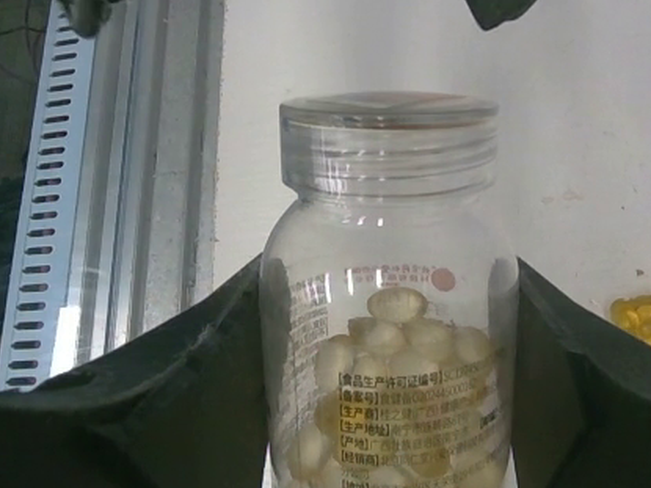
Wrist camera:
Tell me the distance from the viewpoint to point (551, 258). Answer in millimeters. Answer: The depth is 312 millimeters.
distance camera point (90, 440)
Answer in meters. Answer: I'd estimate 0.058 meters.
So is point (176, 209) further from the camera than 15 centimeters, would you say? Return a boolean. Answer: True
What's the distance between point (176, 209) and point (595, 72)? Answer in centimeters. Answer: Roughly 25.7 centimeters.
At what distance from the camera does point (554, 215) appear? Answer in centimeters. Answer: 31.7 centimeters.
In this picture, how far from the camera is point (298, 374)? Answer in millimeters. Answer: The camera is 110 millimeters from point (298, 374).
